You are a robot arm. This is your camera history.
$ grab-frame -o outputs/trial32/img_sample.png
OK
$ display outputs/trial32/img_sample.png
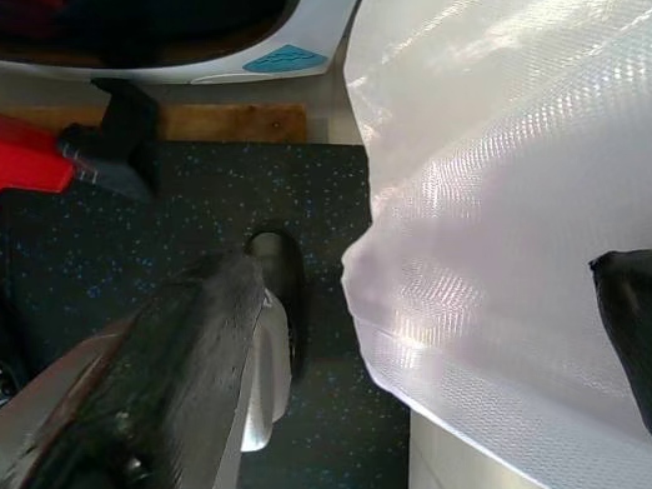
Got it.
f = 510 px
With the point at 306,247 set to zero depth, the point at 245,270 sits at -0.537 m.
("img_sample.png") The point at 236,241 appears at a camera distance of 0.622 m.
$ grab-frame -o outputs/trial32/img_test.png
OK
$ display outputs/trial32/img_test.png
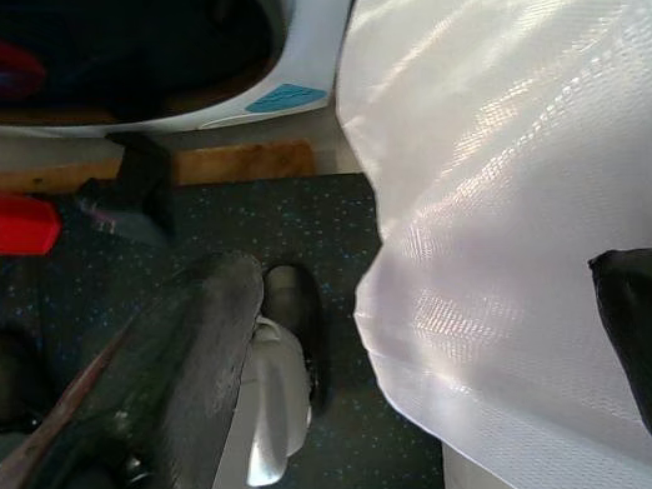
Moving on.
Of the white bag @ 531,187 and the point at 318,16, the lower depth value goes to the white bag @ 531,187.
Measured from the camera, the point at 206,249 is 0.630 m away.
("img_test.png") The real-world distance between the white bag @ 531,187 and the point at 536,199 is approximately 0.003 m.
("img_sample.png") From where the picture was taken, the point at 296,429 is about 0.647 m away.
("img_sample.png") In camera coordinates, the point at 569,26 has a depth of 0.118 m.
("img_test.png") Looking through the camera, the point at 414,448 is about 0.641 m away.
